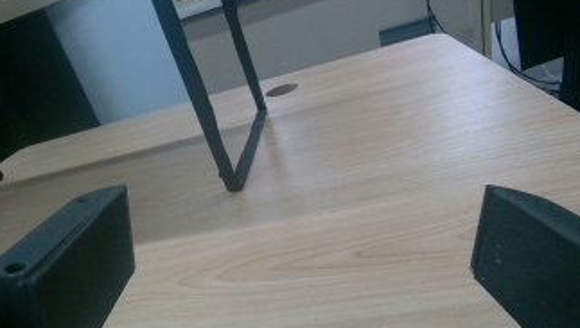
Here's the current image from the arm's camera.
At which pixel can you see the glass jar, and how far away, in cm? not visible
